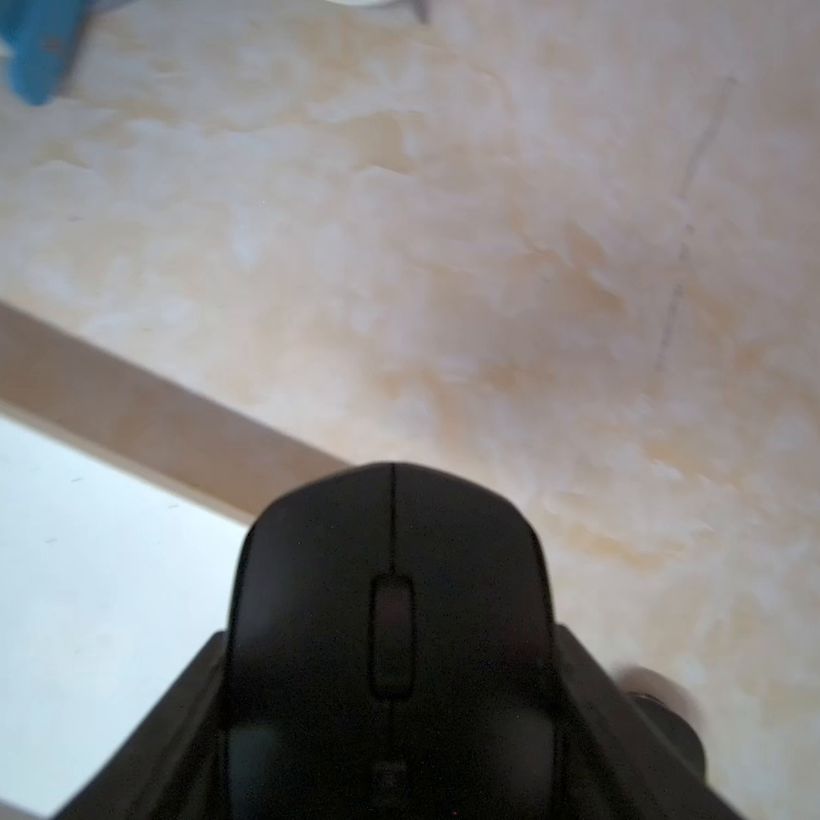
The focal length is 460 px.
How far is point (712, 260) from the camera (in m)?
0.23
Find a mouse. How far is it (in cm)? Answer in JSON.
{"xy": [391, 693], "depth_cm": 6.7}
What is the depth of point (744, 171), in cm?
23.5
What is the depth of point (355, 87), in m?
0.22
